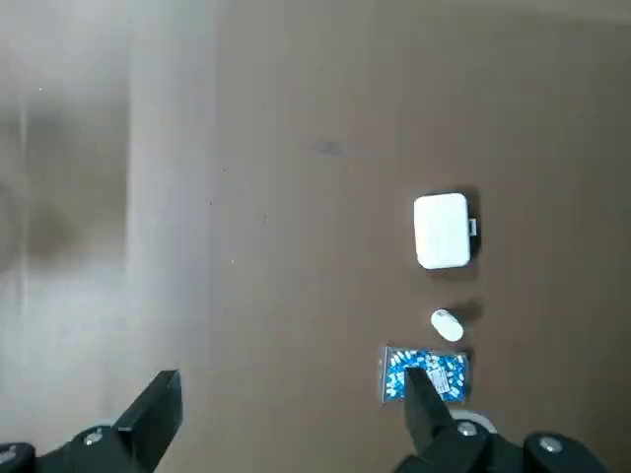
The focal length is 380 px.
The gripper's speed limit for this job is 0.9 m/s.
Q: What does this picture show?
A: A robot's black gripper fingers reach in over a brownish surface holding a white rounded box, a small white cylindrical item and a blue-and-white patterned packet.
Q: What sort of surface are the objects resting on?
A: They are on a plain, slightly shiny brownish-grey surface.
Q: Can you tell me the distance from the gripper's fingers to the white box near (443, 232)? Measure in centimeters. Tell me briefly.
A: 44.4 cm from the fingertips.
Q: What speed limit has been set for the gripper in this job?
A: The gripper's speed limit is 0.9 m/s.
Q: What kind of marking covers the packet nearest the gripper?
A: A blue and white speckled pattern
